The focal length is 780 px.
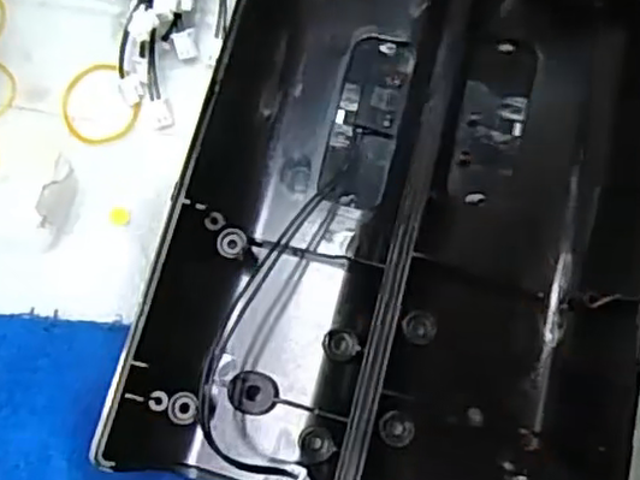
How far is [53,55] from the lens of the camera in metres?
0.281

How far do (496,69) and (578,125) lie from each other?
34 millimetres

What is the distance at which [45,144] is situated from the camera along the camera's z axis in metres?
0.272

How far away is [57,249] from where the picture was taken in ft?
0.858

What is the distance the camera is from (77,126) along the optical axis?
273mm

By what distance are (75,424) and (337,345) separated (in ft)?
0.281

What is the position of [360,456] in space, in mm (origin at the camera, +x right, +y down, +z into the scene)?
(11, 61, 224)

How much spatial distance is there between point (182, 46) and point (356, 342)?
0.396 feet

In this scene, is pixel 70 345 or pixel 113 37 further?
pixel 113 37

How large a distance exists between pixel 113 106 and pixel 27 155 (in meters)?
0.035

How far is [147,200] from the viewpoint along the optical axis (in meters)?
0.268

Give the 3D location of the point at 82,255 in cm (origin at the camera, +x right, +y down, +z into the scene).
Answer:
(-8.0, 0.5, 26.2)

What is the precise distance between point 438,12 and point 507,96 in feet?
0.122

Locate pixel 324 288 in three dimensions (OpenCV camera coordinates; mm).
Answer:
(1, 15, 251)

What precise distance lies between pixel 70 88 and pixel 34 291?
74mm

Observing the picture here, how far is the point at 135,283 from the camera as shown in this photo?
0.850ft

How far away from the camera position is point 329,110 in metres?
0.265

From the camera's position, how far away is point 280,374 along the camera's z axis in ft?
0.808

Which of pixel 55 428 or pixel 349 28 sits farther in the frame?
pixel 349 28

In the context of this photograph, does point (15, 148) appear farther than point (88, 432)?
Yes

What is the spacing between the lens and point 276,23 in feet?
0.899
